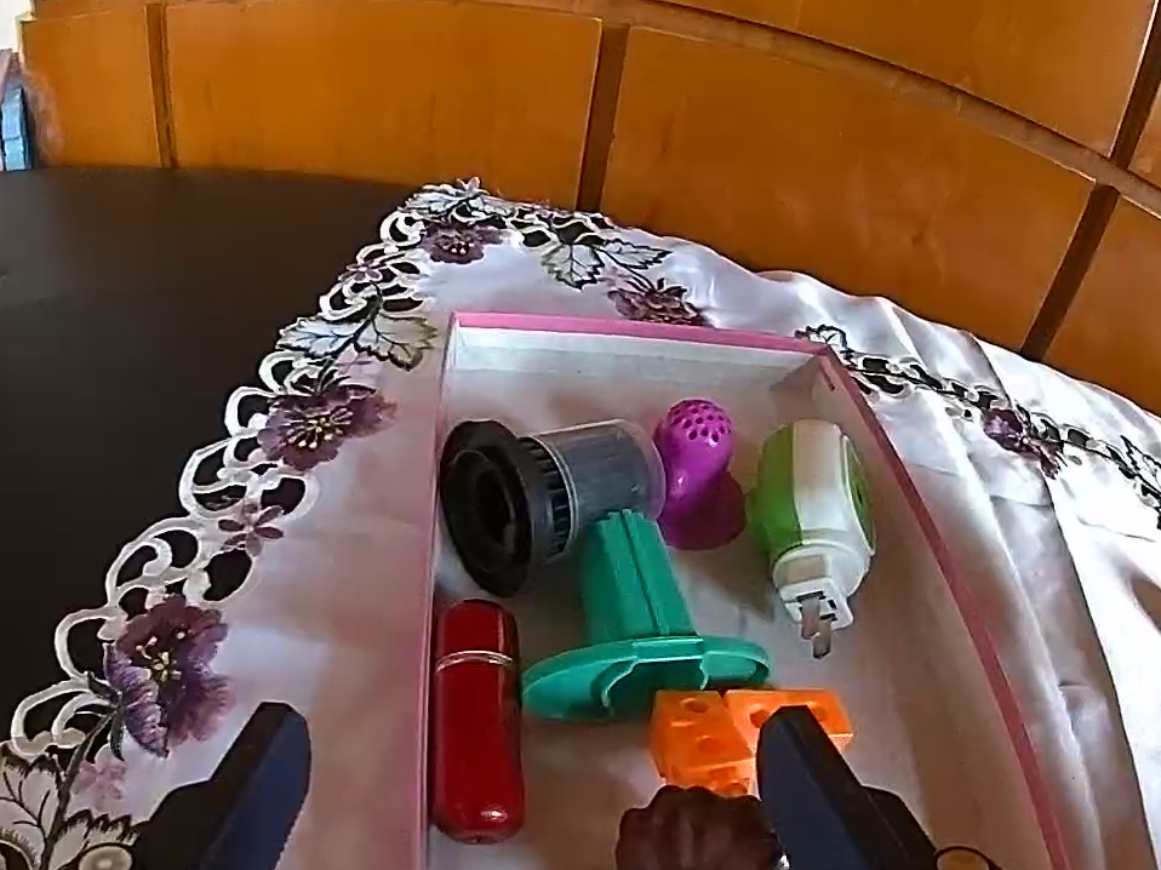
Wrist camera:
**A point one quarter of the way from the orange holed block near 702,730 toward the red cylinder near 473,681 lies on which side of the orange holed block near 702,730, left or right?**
Left.

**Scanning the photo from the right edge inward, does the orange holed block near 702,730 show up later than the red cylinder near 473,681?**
No.

